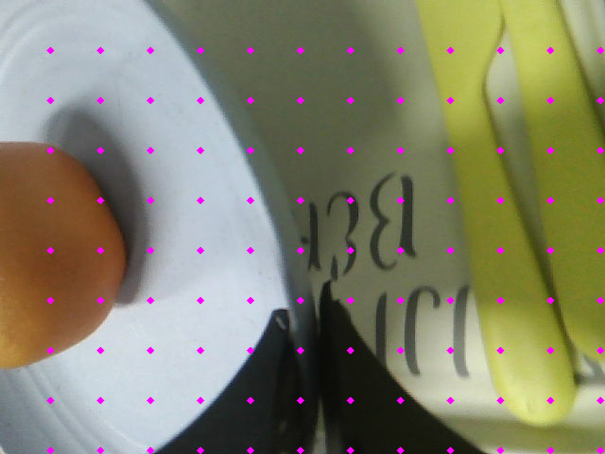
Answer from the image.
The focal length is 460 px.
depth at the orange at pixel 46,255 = 5.5 inches
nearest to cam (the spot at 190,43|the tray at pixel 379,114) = the spot at 190,43
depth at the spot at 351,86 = 6.3 inches
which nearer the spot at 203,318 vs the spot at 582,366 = the spot at 582,366
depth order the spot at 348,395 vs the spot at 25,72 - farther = the spot at 25,72
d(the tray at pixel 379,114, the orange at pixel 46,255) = 4.4 inches
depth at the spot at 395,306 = 6.4 inches
